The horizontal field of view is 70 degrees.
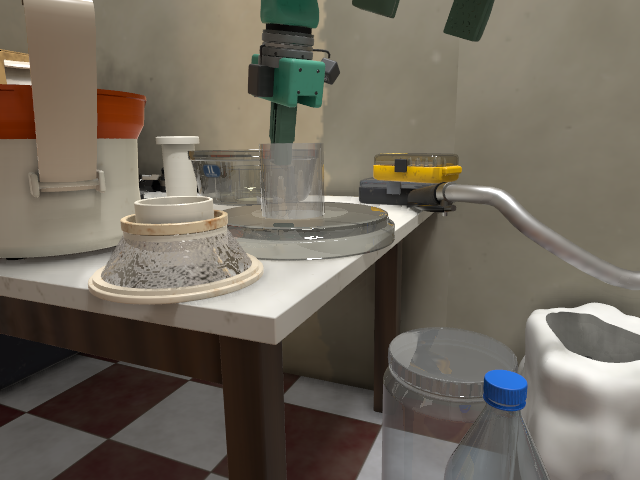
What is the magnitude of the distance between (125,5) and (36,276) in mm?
854

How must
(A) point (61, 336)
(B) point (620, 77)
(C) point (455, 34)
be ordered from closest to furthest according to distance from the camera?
(C) point (455, 34) < (A) point (61, 336) < (B) point (620, 77)

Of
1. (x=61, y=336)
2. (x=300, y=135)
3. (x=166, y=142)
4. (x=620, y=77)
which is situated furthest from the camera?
(x=300, y=135)

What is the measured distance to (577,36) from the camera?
2.277ft

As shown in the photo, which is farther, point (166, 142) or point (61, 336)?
point (166, 142)

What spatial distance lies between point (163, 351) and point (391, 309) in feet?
1.55

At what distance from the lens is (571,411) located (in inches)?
21.83

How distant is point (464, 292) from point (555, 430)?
11.82 inches

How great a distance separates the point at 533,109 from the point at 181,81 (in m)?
0.70

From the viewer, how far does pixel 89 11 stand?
0.33m

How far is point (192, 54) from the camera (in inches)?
37.49

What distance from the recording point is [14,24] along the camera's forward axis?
1.14 m

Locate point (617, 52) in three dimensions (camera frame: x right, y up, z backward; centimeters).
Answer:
(44.5, 28.0, -68.2)

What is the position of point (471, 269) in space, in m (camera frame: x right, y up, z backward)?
(0.271, -0.053, -0.816)

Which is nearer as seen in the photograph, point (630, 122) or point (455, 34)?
point (455, 34)

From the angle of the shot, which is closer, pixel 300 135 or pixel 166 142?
pixel 166 142

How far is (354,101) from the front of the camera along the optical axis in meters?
0.84

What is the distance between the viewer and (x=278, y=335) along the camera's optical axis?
10.86 inches

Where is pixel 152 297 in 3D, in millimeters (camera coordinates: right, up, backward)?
(-108, -37, -295)

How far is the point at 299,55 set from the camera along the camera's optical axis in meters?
0.54

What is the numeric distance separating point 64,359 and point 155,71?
70.8 centimetres

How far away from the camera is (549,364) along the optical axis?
0.56 m

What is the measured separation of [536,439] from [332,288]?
1.354 feet
